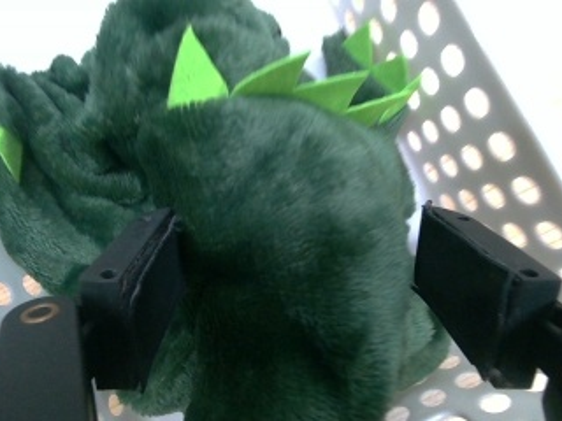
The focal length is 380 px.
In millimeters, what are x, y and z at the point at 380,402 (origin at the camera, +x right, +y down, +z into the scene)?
(20, 40, 79)

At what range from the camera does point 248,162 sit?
3.38 inches

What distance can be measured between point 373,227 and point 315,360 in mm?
31

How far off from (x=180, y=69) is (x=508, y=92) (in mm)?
82

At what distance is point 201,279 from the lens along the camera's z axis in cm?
8.2

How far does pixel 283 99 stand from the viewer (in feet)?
0.315

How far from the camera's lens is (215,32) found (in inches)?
3.62

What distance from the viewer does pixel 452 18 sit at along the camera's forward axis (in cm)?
10.3

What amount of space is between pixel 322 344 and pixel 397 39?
0.104 metres

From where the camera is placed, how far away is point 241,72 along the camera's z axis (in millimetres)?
91

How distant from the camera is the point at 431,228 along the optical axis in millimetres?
92

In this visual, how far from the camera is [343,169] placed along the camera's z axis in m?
0.089

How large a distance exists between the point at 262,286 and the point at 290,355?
0.051 ft

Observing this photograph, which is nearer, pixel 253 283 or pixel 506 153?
pixel 253 283

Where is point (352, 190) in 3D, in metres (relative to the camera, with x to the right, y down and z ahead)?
(0.016, -0.005, 0.087)

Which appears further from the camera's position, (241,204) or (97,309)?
(241,204)

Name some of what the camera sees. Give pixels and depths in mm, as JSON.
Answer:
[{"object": "plush toy", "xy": [283, 230], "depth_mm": 81}]

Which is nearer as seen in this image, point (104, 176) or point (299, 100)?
point (299, 100)
